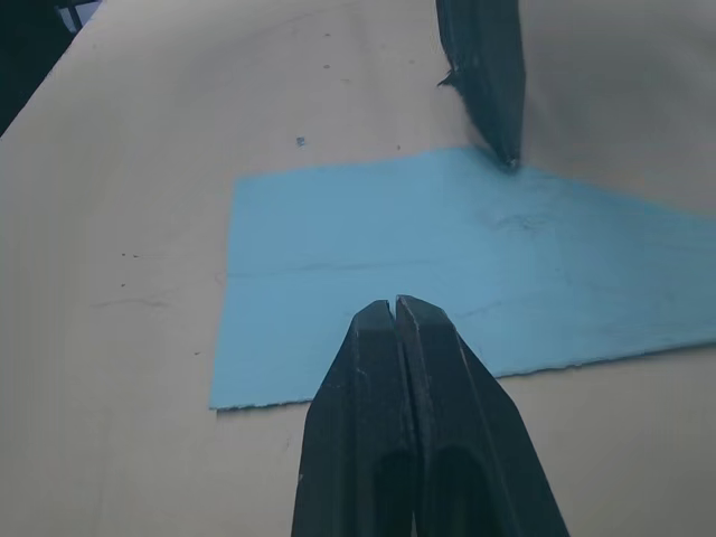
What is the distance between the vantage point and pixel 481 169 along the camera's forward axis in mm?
139

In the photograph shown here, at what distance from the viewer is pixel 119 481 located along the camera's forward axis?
0.096 metres

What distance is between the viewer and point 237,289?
0.395ft

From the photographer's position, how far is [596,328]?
0.332 ft

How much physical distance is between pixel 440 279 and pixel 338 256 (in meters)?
0.029

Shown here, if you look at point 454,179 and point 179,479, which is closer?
point 179,479

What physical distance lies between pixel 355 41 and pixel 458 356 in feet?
0.582

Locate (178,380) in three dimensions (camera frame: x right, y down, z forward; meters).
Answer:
(-0.044, 0.028, 0.107)

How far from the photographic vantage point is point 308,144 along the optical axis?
0.525 ft

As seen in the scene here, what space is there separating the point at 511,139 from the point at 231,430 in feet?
0.375

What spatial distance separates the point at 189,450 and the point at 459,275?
7.7 centimetres

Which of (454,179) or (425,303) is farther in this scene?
(454,179)

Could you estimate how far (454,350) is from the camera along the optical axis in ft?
0.235

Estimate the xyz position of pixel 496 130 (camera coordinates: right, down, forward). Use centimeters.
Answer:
(4.3, -4.2, 13.6)

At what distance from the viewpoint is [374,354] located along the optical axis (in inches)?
2.79

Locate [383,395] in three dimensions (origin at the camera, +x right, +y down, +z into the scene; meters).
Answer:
(0.004, 0.019, 0.065)

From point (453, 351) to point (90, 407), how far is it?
91mm

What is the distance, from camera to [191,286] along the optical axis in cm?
12.3

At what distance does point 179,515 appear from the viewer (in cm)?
9.0

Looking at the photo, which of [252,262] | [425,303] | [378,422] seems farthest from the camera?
[252,262]

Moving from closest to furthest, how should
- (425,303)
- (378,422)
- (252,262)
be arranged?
1. (378,422)
2. (425,303)
3. (252,262)

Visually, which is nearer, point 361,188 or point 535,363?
point 535,363

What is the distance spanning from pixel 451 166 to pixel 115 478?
124 millimetres
